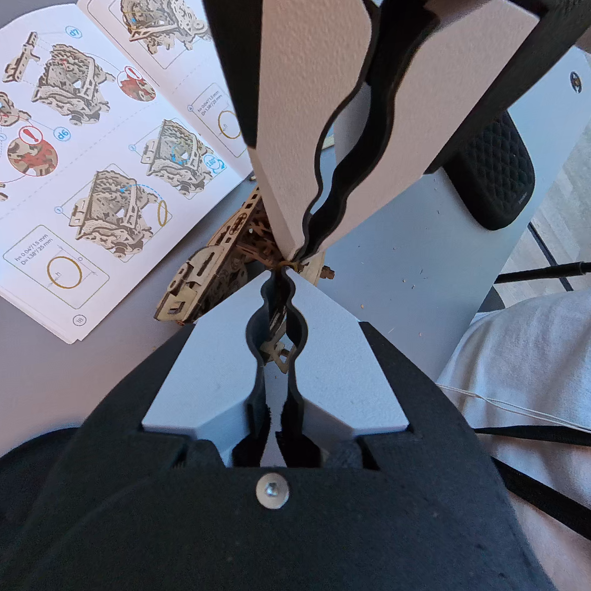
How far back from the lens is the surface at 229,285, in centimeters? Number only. 13.7
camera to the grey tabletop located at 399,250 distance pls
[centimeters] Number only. 27.3
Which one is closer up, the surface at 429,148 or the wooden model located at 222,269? surface at 429,148
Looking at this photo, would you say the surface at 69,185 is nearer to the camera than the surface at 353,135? no
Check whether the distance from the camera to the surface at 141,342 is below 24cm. yes
